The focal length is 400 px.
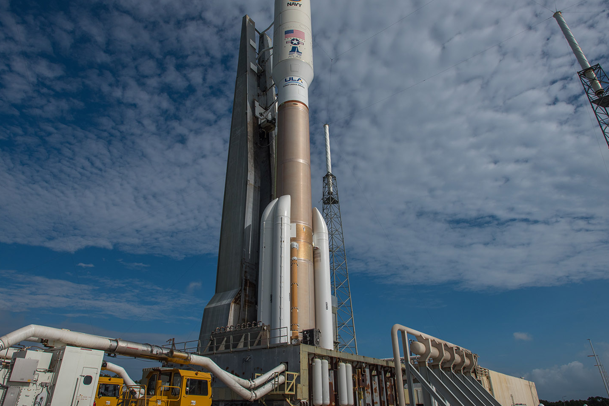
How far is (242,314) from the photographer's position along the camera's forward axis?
24190 millimetres

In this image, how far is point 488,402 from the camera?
23403 mm

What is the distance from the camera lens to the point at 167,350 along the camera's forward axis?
1398cm

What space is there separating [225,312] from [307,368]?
7456mm

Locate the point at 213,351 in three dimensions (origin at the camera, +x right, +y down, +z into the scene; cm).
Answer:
(-478, 776, 2099)

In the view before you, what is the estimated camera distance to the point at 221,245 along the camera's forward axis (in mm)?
27514

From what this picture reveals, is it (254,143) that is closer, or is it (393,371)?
(393,371)

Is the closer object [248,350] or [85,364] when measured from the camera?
[85,364]

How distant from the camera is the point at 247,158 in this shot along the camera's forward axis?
28.6 metres

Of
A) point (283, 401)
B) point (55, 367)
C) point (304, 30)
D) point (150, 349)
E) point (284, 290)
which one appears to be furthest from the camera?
point (304, 30)

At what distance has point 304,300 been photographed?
2279 centimetres

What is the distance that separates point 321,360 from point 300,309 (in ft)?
13.3

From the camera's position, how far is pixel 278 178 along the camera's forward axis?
1048 inches

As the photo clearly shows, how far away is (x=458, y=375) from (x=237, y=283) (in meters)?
14.7

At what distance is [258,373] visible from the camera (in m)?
18.5

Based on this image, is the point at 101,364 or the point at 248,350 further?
the point at 248,350

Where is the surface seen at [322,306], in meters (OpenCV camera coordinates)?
(1.01, 6.01, 23.61)

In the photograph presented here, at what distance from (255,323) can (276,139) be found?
1418cm

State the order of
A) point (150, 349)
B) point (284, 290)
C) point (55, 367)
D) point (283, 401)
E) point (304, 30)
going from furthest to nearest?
point (304, 30), point (284, 290), point (283, 401), point (150, 349), point (55, 367)

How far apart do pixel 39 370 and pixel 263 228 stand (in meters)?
15.0

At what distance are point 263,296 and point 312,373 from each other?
5.26 metres

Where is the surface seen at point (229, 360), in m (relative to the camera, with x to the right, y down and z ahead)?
(-3.70, 7.70, 19.68)

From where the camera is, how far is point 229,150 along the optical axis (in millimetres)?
30477
